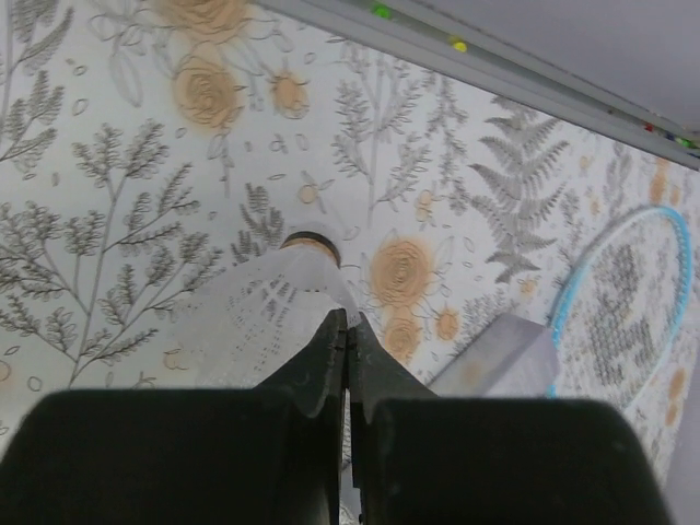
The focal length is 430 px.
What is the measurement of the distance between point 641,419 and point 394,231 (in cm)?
41.7

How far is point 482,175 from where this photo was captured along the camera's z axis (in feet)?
0.907

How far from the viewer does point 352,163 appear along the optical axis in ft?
0.741

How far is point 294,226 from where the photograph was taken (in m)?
0.215

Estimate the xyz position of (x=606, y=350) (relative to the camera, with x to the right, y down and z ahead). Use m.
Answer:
(0.236, 0.078, 0.392)

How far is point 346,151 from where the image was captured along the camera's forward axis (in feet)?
0.730

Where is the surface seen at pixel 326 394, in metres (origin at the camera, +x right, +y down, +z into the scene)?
(-0.005, 0.023, 0.078)

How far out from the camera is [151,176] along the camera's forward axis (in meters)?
0.178

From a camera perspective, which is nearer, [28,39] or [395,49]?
[28,39]

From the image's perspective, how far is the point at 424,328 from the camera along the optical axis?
0.273 m

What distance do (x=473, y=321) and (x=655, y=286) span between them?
26.0cm

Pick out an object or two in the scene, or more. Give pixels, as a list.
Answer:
- shuttlecock [264,312]

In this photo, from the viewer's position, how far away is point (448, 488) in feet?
0.096

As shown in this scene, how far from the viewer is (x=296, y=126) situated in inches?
8.13

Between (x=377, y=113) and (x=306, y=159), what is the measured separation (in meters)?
0.049

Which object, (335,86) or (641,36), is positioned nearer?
(335,86)

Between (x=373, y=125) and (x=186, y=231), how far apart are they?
111mm

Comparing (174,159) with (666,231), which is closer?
(174,159)
